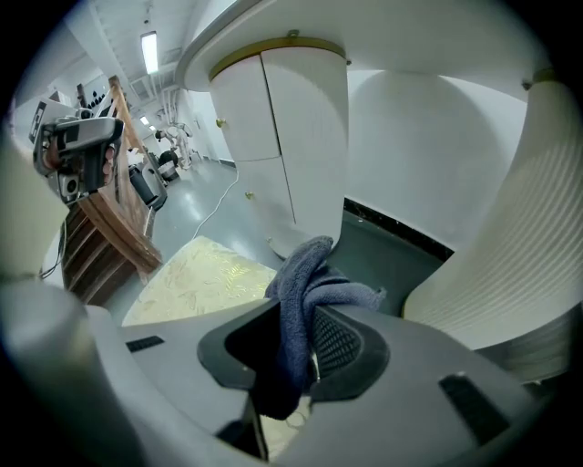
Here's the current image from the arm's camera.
Operator: Please estimate how far point x=196, y=208 lies from the cloth at x=306, y=293. Report lengths in centimeters. Leave out the unit.
Robot: 154.0
Operator: Of point x=286, y=212 and the cloth at x=306, y=293, which is a longer way from the camera?
Robot: point x=286, y=212
Operator: how much further is point x=188, y=141 than point x=209, y=179 from the cam
Report lengths in centimeters. Leave out the unit.
Robot: 96.5
Operator: In terms of distance to the camera, which is greater: point x=213, y=179 or point x=196, y=208?
Robot: point x=213, y=179
Operator: Could you work out the distance between point x=194, y=250 and point x=286, y=212? Report lengths in centimeters. Leave out the unit.
Robot: 28.7
Operator: Estimate the camera's range to point x=194, y=250. Report lengths in centimeters. Leave out the unit.
Robot: 19.6
